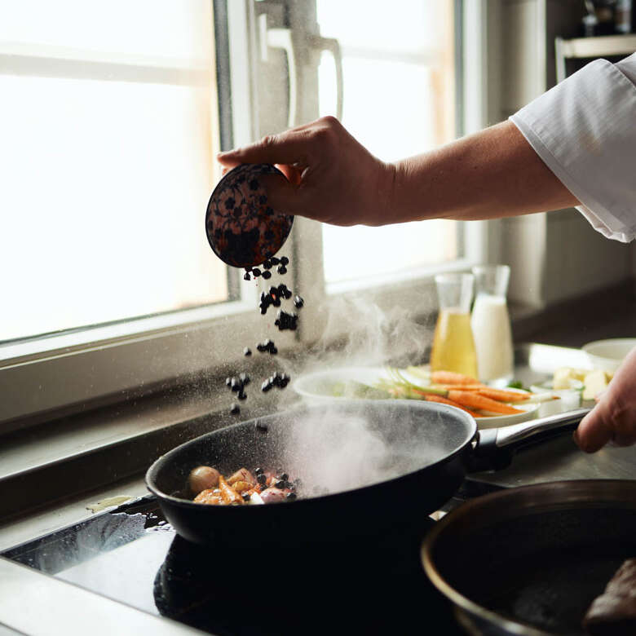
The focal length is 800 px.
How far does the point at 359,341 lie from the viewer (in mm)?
1615

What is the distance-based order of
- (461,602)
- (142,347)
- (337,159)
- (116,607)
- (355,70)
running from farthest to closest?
(355,70) → (142,347) → (337,159) → (116,607) → (461,602)

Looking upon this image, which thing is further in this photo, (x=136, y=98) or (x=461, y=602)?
(x=136, y=98)

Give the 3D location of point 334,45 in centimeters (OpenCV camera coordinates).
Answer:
(3, -56, 165)

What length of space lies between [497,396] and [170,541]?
75cm

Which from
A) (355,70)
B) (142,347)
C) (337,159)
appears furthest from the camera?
(355,70)

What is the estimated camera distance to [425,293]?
2.04 m

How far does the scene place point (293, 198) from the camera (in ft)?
3.32

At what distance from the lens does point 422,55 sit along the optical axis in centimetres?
220

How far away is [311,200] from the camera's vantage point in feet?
3.37

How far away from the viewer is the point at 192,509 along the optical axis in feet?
2.57

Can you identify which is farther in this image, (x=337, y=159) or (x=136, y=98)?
(x=136, y=98)

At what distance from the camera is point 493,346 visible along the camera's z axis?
176 centimetres

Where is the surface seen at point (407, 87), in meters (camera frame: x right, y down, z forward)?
(0.24, -0.62, 2.15)

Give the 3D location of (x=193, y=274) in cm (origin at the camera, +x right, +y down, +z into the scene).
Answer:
(-24, -9, 156)

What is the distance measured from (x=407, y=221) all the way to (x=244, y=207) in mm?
264

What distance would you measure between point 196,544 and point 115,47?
0.93 metres

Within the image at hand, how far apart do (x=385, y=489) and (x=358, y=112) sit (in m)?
1.37

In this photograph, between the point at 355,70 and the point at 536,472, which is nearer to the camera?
the point at 536,472

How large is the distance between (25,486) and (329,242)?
1.00 meters

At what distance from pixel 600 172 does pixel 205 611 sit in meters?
0.72

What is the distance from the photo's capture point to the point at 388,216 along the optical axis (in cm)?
111

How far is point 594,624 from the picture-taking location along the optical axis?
2.21 ft
